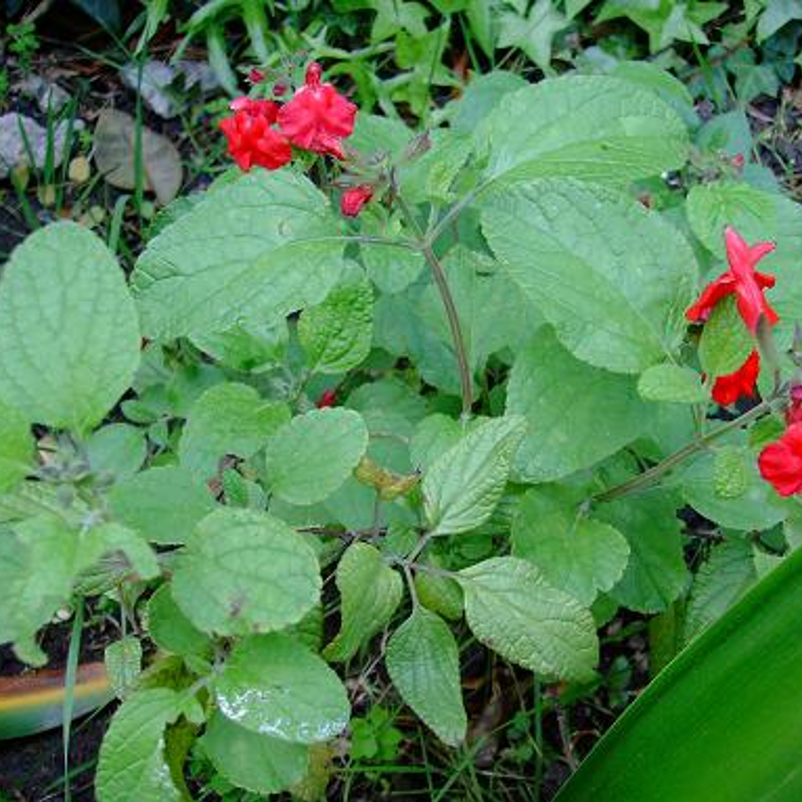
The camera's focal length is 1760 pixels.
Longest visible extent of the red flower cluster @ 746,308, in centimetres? 5.8 cm
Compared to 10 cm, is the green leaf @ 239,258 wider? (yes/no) no
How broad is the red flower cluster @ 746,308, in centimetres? 3.0 cm
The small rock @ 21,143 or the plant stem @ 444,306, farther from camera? the small rock
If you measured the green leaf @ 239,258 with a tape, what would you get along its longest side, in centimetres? 7.9 cm
